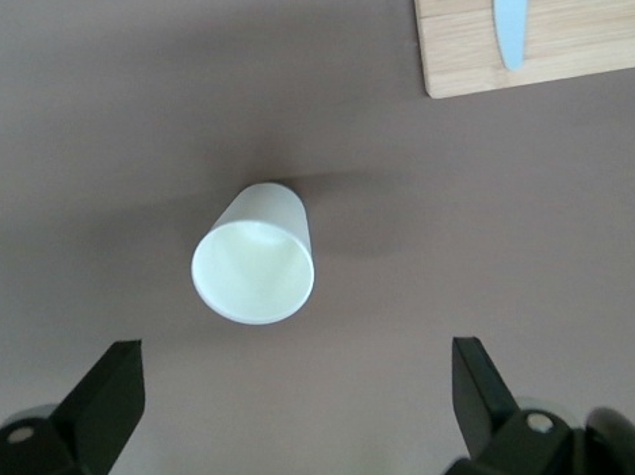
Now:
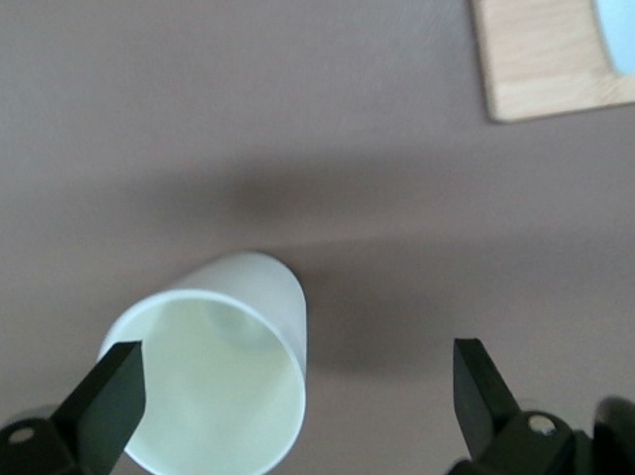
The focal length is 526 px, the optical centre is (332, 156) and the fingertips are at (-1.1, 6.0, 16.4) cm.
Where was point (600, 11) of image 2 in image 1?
[498, 28]
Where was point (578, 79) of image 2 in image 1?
[483, 72]
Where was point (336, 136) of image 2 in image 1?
[322, 106]
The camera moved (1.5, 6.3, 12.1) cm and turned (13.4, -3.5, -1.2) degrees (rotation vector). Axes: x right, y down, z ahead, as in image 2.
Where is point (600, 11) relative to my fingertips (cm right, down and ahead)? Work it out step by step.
In image 1: (498, 28)
Lens distortion: small
With the camera's turn undone = (498, 28) rotated by (-13.4, 3.5, 1.2) degrees = (530, 156)
Disparity in y = 156 - 11 = 145 px
Pixels from centre = 156 - 156 = 0 px
Depth = (focal length × move down - pixels from centre × move ahead) / disparity = (526 × 6.3 - 0 × 12.1) / 145 = (3313.8 - 0) / 145 = 3313.8 / 145 = 22.9 cm
Right of the camera ≈ 11.9 cm
Down from the camera ≈ -6.4 cm
From the fingertips = (right, down, depth) - fingertips = (11.9, -6.4, 22.9) - (-1.1, 6.0, 16.4) = (13.0, -12.4, 6.5) cm
If I closed now, would that point be between the fingertips? no
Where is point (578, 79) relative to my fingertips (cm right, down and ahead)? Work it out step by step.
In image 1: (483, 72)
Lens distortion: small
With the camera's turn undone = (483, 72) rotated by (-13.4, 3.5, 1.2) degrees = (517, 199)
Disparity in y = 199 - 79 = 120 px
Pixels from centre = 199 - 156 = 43 px
Depth = (focal length × move down - pixels from centre × move ahead) / disparity = (526 × 6.3 - 43 × 12.1) / 120 = (3313.8 - 520.3) / 120 = 2793.5 / 120 = 23.3 cm
Right of the camera ≈ 11.0 cm
Down from the camera ≈ -3.4 cm
From the fingertips = (right, down, depth) - fingertips = (11.0, -3.4, 23.3) - (-1.1, 6.0, 16.4) = (12.1, -9.4, 6.9) cm
If I closed now, would that point be between the fingertips? no
